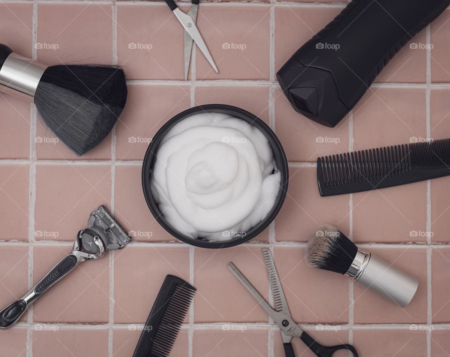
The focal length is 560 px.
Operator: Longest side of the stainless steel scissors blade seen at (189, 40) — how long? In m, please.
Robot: about 0.067 meters
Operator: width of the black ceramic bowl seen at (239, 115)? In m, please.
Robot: about 0.120 meters
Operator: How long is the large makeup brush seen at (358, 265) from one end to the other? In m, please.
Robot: about 0.100 meters
